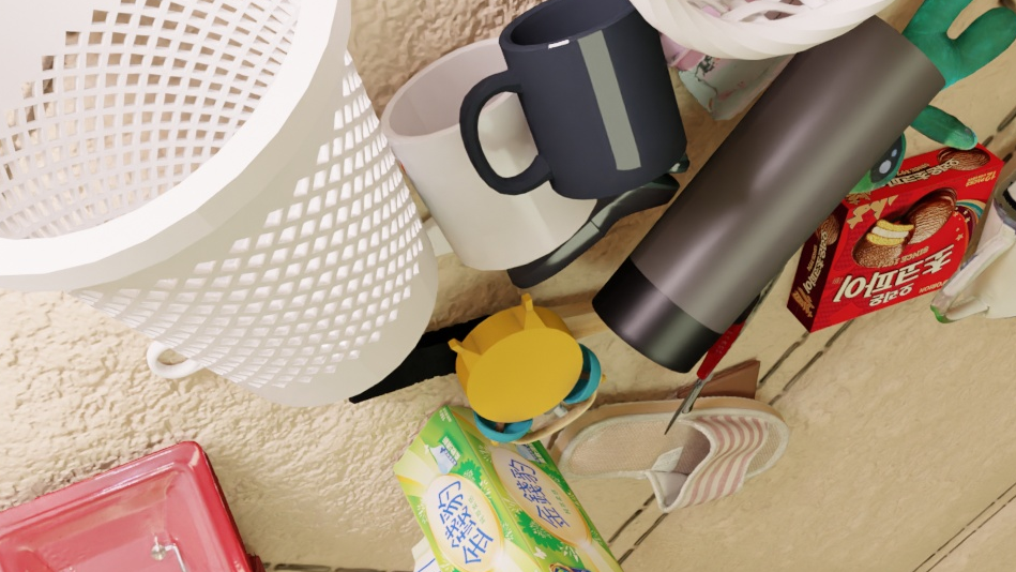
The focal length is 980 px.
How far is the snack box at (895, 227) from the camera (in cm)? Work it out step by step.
Opposite edges: (786, 306), (1003, 164)
Real span parallel to the image plane ≈ 21.7 cm
Apparent span = √((1003 − 786)² + (306 − 164)²) = 259 px
Distance = focal length × real span / apparent span = 980 × 21.7 / 259 = 82.1 cm
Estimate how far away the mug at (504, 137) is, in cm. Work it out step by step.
Opposite edges: (427, 66), (544, 256)
Real span parallel to the image plane ≈ 12.4 cm
Apparent span = √((544 − 427)² + (256 − 66)²) = 223 px
Distance = focal length × real span / apparent span = 980 × 12.4 / 223 = 54.5 cm
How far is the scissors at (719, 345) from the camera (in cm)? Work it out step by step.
Opposite edges: (769, 280), (668, 433)
Real span parallel to the image plane ≈ 14.1 cm
Apparent span = √((769 − 668)² + (433 − 280)²) = 183 px
Distance = focal length × real span / apparent span = 980 × 14.1 / 183 = 75.5 cm
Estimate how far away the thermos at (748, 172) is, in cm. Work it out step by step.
Opposite edges: (901, 34), (628, 345)
Real span parallel to the image plane ≈ 26.6 cm
Apparent span = √((901 − 628)² + (345 − 34)²) = 414 px
Distance = focal length × real span / apparent span = 980 × 26.6 / 414 = 63.0 cm
